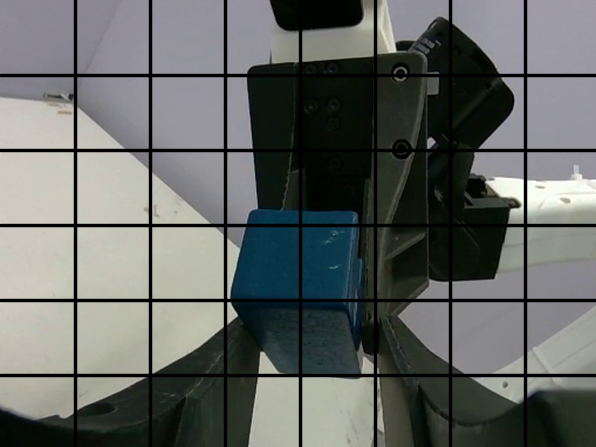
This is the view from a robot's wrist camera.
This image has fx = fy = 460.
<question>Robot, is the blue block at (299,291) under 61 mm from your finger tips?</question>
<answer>Yes.</answer>
